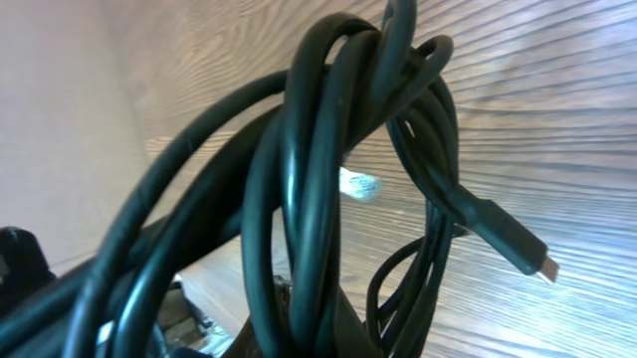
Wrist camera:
In the depth comparison of point column 482, row 21 and point column 38, row 162, the closer one is point column 482, row 21.
The scene depth at point column 278, row 181 is 7.3 cm.
The direct distance between point column 482, row 21 and point column 114, row 140 works out to 80.3 cm.
In this image, the depth of point column 114, row 140 is roughly 75.6 cm.
From the lens, point column 583, row 330 is about 19.6 cm away.
The nearer to the camera, of point column 329, row 304 and point column 566, row 55, is point column 329, row 304.
